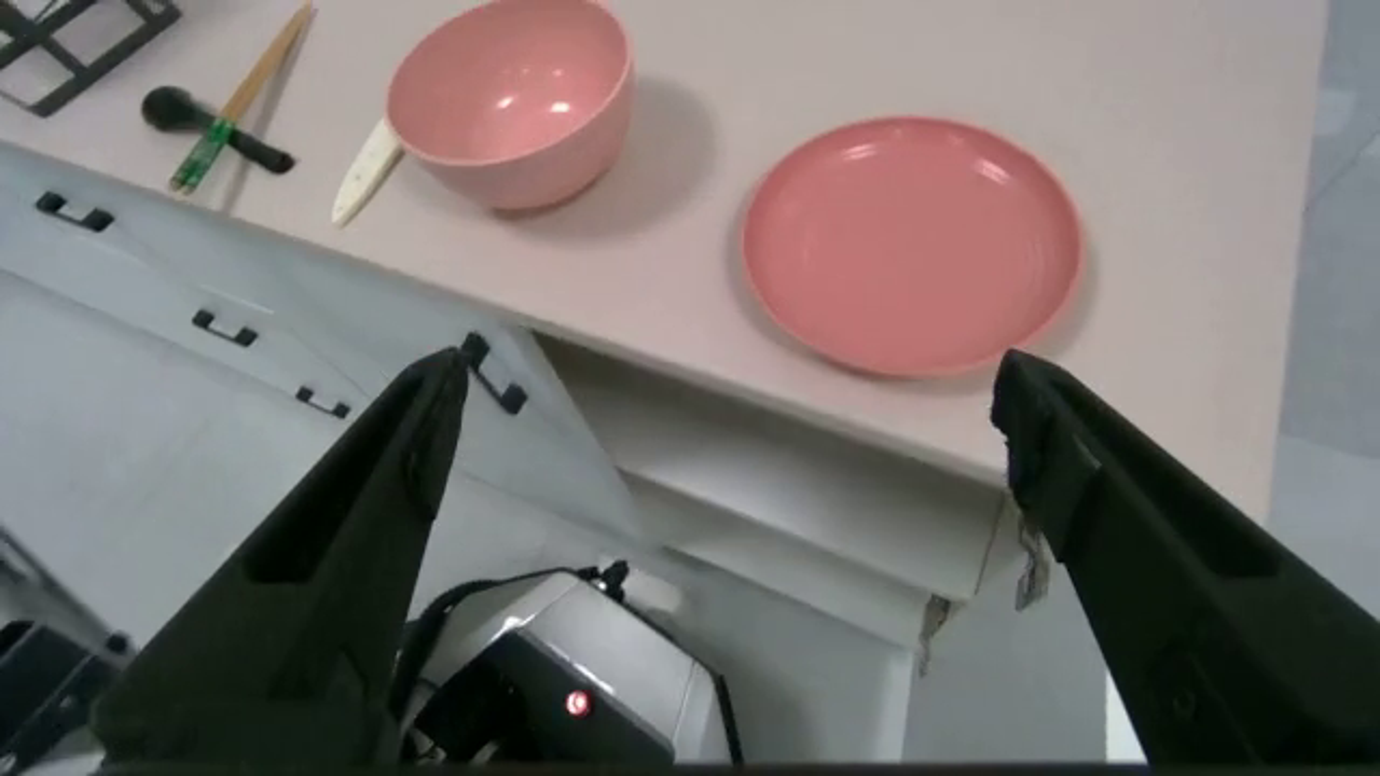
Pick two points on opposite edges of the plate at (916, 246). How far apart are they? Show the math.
Actual size ≈ 16.8 cm
Endpoints: (742, 246), (1081, 246)
Size in the image = 1081 − 742 = 339 px
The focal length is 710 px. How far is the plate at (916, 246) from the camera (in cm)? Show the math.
Depth = focal length × actual size ÷ size in the image = 710 × 16.8 ÷ 339 = 35.2 cm
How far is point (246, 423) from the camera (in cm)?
137.7
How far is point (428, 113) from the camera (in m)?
0.427
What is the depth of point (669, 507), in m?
0.937
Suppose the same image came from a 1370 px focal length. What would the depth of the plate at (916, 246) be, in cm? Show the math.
Depth = focal length × actual size ÷ size in the image = 1370 × 16.8 ÷ 339 = 67.9 cm
